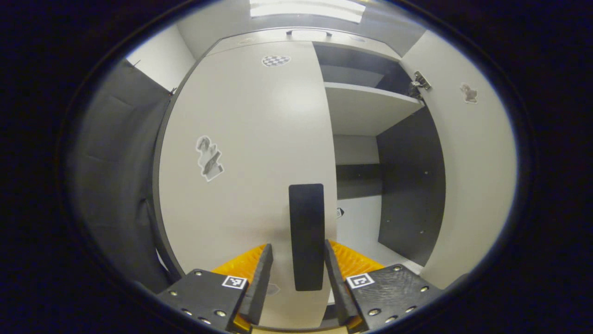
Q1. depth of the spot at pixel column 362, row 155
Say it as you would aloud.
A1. Forty-six centimetres

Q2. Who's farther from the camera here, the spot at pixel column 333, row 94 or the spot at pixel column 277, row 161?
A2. The spot at pixel column 333, row 94

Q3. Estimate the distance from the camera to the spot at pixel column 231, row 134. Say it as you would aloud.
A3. Sixteen centimetres

